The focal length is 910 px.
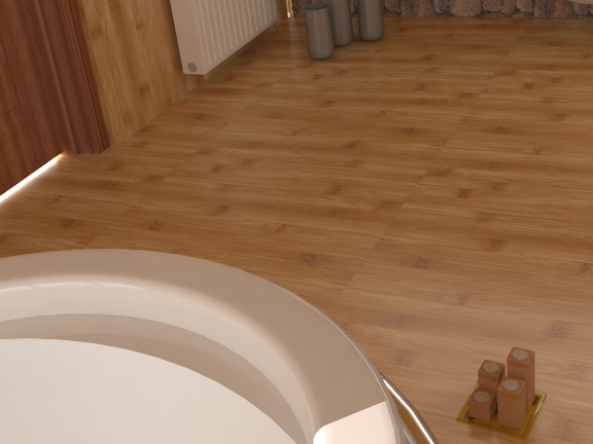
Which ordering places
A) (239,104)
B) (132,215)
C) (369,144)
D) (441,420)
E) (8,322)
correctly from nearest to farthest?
(8,322)
(441,420)
(132,215)
(369,144)
(239,104)

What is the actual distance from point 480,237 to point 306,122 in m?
1.02

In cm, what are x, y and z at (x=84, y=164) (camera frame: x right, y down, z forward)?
(-75, -20, 321)

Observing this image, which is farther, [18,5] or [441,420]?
[18,5]

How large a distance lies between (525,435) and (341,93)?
6.34 ft

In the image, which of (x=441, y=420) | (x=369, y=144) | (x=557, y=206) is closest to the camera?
(x=441, y=420)

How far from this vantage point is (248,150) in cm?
314

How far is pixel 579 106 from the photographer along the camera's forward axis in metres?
3.13

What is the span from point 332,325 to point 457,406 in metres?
0.96

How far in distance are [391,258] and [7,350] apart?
4.49 feet

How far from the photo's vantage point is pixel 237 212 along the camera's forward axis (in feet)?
9.06

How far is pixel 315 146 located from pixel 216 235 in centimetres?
62

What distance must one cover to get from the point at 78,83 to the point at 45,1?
0.99ft

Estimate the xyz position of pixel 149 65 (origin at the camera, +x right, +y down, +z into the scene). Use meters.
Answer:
(-0.56, -0.60, 3.45)

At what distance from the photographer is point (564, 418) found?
1.85 m

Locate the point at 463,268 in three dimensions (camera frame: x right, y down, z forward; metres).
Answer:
(0.42, 0.12, 2.35)

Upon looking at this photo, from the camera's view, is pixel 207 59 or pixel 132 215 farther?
pixel 207 59

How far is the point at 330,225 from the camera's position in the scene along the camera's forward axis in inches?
103

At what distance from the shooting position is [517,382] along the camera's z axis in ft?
5.97

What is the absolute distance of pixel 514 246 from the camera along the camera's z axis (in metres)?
2.42

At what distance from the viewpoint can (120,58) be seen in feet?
10.8

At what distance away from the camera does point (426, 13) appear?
415cm

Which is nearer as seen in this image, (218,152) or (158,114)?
(218,152)
